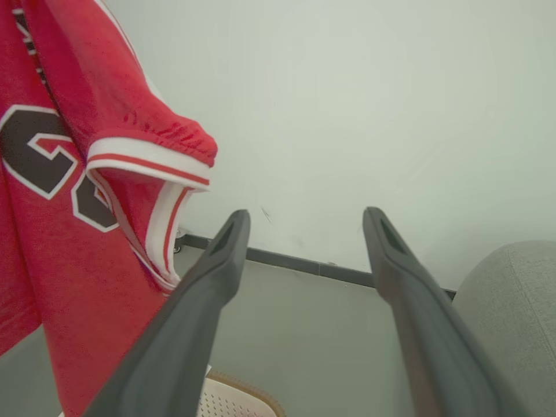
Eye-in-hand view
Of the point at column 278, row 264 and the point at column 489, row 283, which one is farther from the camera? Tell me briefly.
Looks like the point at column 278, row 264.
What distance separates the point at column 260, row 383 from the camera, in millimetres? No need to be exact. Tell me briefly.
Depth: 598 millimetres.
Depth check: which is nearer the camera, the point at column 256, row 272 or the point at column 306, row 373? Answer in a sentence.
It's the point at column 306, row 373.
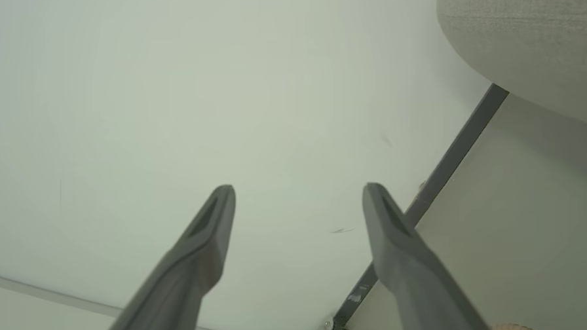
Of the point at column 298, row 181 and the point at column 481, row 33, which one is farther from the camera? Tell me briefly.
Looks like the point at column 298, row 181.
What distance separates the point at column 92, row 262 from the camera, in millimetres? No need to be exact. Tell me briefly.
Depth: 875 millimetres.
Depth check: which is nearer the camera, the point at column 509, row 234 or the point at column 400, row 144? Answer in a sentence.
It's the point at column 509, row 234.
